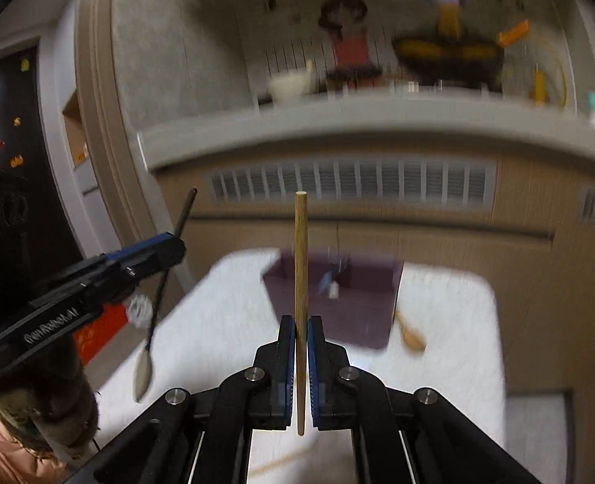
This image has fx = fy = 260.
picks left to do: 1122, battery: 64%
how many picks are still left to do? 1122 picks
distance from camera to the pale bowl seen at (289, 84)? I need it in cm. 45.3
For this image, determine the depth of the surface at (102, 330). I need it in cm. 115.5
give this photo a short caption robot gripper holding a wooden stick in a kitchen
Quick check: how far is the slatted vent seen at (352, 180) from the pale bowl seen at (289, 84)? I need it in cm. 24.2
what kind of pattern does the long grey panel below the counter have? vertical slats
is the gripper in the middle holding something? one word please yes
